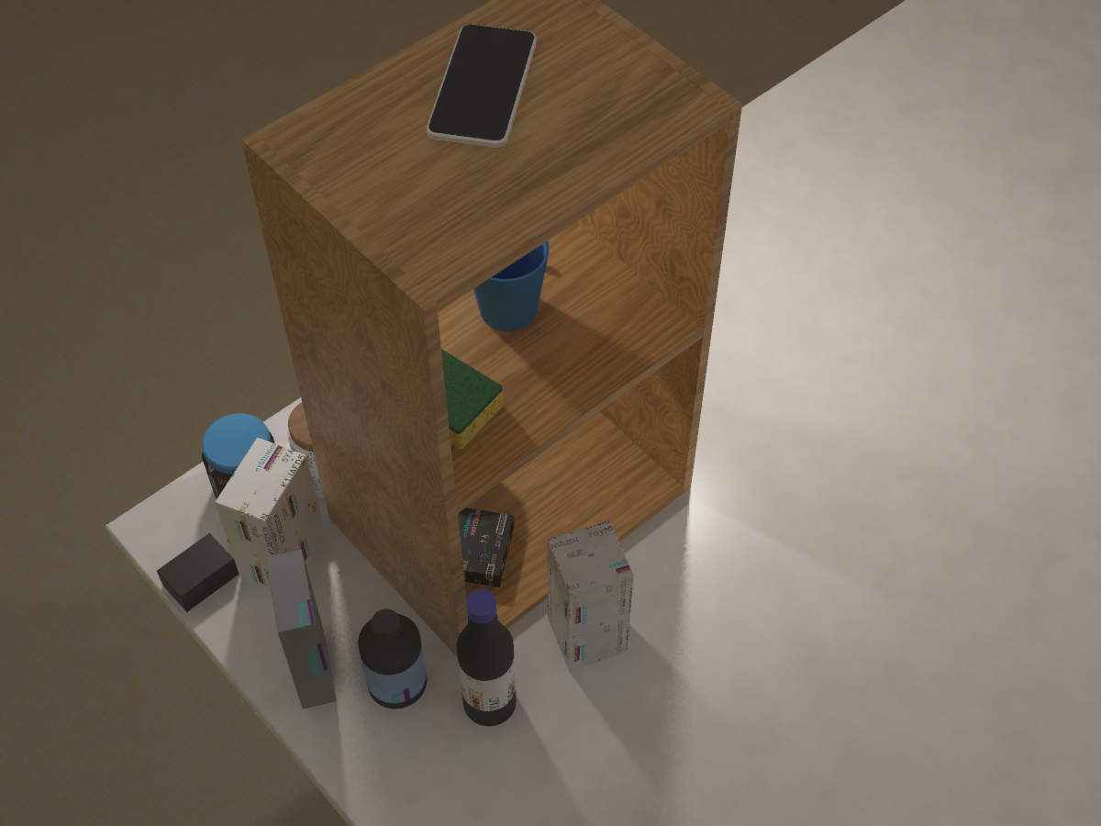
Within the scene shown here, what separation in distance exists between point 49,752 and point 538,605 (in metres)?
1.03

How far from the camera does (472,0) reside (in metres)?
3.41

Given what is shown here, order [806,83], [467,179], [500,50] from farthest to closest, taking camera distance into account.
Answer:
[806,83]
[500,50]
[467,179]

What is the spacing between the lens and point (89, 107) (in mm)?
3210

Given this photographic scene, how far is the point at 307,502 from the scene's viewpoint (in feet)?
5.65

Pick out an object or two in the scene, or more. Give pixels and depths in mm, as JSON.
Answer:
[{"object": "box", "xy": [270, 509], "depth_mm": 1631}]

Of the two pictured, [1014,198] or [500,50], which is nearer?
[500,50]

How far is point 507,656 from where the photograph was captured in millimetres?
1559

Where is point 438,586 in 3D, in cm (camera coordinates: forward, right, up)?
(161.4, -12.1, -18.7)

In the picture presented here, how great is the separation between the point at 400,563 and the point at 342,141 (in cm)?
55.1

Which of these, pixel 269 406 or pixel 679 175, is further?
pixel 269 406

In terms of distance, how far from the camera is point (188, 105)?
10.545 feet

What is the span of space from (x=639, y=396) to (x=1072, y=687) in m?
0.59

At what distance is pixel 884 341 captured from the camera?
1983 mm

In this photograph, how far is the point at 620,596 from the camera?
5.252ft

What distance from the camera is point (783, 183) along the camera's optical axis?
84.78 inches

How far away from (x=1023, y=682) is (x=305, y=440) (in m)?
0.87

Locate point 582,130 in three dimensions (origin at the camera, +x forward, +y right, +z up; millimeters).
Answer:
(1319, 28, 249)
